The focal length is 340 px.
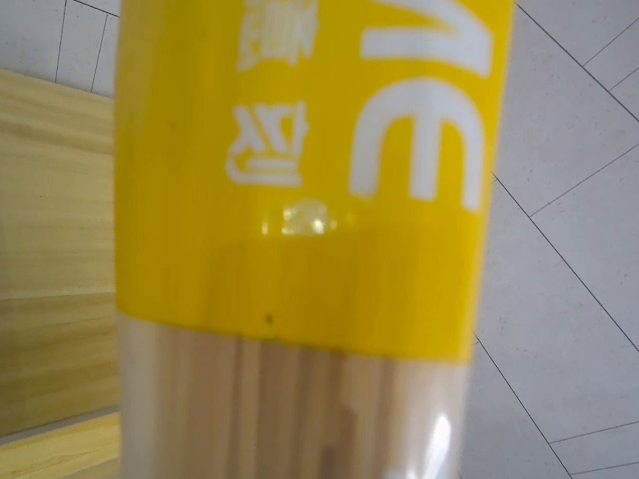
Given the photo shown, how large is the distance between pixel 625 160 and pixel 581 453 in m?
0.318

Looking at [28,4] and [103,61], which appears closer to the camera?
[28,4]

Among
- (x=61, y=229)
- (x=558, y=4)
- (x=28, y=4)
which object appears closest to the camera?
(x=61, y=229)

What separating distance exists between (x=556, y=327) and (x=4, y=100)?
568mm

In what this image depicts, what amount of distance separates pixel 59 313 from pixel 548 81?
1.757 ft

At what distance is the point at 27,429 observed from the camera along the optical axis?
9.9cm

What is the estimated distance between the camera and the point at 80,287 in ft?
0.475

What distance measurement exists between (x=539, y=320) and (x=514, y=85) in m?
0.273

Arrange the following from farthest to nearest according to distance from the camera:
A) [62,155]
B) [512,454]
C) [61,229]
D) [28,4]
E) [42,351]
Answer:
1. [512,454]
2. [28,4]
3. [62,155]
4. [61,229]
5. [42,351]

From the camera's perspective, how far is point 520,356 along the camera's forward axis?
48.4 cm

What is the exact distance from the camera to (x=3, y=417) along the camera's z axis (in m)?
0.097

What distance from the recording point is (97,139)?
0.666ft

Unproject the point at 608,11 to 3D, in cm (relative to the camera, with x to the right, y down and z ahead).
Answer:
(29.0, -21.5, 43.5)

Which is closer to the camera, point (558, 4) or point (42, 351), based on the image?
point (42, 351)

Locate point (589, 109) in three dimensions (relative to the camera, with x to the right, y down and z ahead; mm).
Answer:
(287, -128, 445)

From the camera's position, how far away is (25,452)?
103mm

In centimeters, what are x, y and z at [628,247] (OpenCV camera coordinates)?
(32.1, 1.2, 42.5)

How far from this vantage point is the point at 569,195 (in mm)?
454

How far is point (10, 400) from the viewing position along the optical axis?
3.98 inches

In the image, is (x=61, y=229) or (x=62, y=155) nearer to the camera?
(x=61, y=229)

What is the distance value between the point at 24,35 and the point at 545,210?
0.593 metres

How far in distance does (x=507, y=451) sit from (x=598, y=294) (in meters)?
0.226

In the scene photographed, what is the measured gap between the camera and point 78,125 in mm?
198
